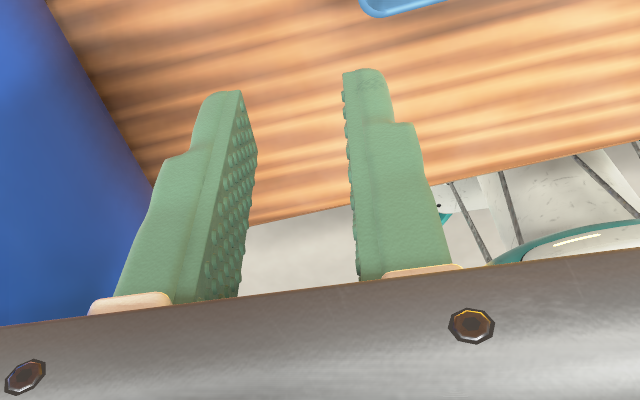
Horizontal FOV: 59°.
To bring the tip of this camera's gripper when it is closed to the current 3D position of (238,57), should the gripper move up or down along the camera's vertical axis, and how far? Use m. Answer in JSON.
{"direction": "up", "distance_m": 0.039}

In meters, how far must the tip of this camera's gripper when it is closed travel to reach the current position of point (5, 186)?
0.094

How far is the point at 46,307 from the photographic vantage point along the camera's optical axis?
6.88 inches

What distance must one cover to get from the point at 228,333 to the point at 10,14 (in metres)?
0.185

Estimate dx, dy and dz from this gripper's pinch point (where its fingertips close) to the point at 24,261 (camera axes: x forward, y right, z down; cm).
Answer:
(2.0, -8.3, 4.2)

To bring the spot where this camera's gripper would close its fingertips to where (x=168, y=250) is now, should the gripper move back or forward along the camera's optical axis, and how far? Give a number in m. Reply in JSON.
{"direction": "back", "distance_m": 0.053}

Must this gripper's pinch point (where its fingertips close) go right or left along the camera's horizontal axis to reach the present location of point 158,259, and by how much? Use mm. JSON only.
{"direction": "left", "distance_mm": 22}

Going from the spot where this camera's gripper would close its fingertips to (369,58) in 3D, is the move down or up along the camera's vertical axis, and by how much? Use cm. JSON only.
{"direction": "up", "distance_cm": 3.9}

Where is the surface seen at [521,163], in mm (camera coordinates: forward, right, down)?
(286, 102, -18)

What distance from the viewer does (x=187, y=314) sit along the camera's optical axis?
6.8cm

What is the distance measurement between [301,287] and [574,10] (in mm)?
1373

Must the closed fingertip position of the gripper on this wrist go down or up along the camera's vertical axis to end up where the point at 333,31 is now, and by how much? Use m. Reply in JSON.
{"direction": "up", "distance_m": 0.049}

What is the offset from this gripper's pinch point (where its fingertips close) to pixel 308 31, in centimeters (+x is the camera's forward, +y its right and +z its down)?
(9.0, 0.1, -4.9)

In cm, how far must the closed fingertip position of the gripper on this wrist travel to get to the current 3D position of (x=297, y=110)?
11.5

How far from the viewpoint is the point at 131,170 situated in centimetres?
26.5

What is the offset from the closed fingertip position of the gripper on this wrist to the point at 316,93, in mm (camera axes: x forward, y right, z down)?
(108, 4, -26)

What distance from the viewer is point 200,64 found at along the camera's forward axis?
0.250m

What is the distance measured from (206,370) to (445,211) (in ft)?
3.305

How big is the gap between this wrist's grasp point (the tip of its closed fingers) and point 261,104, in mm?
115

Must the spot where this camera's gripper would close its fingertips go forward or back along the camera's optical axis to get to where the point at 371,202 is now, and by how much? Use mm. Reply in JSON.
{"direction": "back", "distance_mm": 51}
